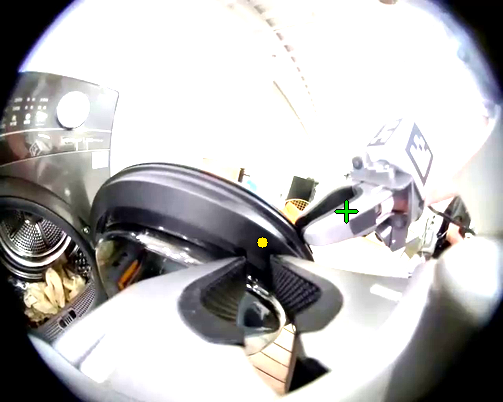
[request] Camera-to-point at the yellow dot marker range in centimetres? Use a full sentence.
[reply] The distance between the lens and the point at the yellow dot marker is 9.4cm.
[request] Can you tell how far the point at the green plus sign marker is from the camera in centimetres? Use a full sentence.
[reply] Measured from the camera, the point at the green plus sign marker is 9.9cm away.
